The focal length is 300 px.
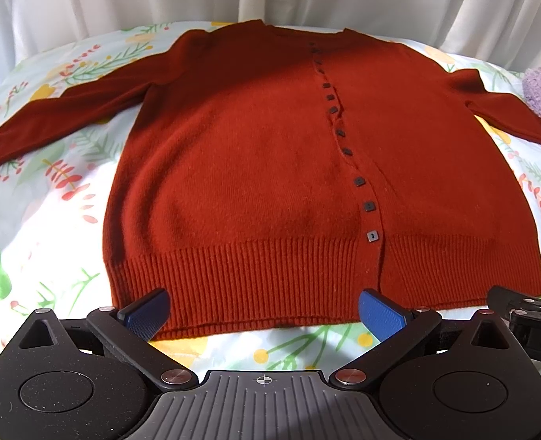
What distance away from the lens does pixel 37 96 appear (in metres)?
0.360

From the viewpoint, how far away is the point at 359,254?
0.244m

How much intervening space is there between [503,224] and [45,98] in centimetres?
68.9

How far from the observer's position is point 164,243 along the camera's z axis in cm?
24.4

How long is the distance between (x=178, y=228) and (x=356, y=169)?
18.3 cm

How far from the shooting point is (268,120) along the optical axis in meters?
0.327

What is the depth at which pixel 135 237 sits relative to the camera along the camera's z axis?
0.245 m

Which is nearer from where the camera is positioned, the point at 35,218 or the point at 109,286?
the point at 109,286

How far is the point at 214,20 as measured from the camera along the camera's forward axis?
0.493 meters

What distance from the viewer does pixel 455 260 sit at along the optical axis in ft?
0.788

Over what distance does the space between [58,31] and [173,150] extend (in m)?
0.524

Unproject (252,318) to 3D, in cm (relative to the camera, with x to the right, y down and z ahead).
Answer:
(-1.3, 7.5, 21.5)

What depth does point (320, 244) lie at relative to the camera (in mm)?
247

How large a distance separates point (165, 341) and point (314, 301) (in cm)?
12.2

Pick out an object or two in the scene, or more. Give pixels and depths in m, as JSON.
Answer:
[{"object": "floral bedsheet", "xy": [25, 202], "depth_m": 0.253}, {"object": "rust-red buttoned cardigan", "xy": [263, 163], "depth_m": 0.292}]

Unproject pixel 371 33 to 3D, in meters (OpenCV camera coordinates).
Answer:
(0.228, -0.416, 0.532)

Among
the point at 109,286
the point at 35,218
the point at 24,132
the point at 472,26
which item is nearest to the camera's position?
the point at 109,286

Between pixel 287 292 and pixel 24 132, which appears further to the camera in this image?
pixel 24 132
